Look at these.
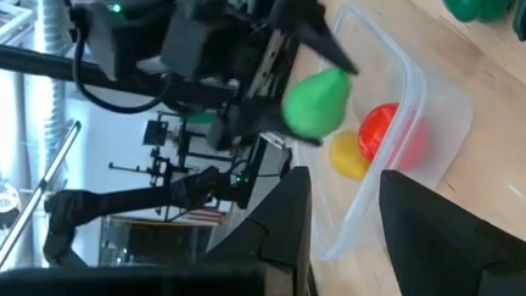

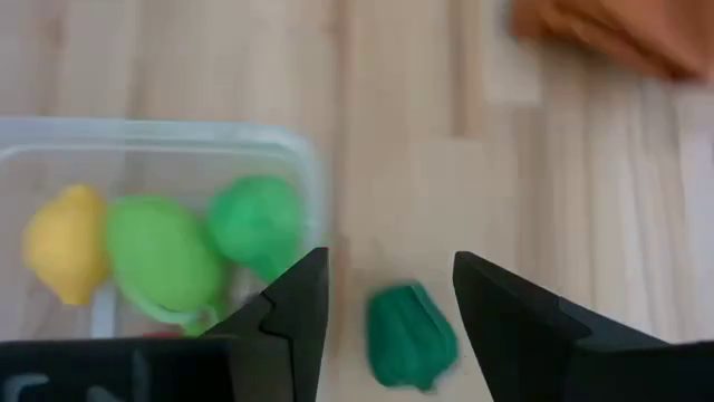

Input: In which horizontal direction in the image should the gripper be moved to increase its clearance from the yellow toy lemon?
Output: right
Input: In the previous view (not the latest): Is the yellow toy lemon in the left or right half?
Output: right
